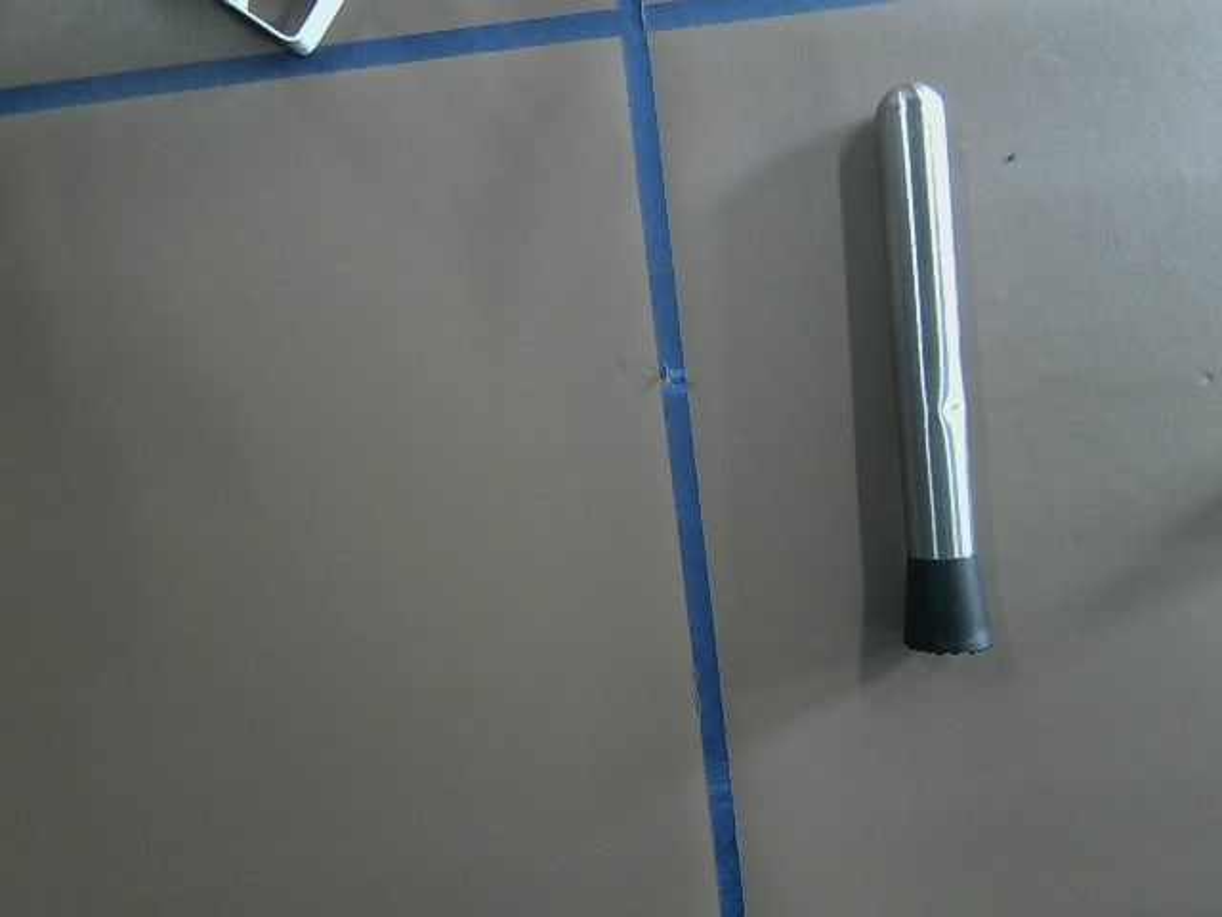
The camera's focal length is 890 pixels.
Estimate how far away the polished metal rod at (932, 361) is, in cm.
32.4
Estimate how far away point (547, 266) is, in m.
0.340
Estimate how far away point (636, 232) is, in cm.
33.9
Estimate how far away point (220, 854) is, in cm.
36.0
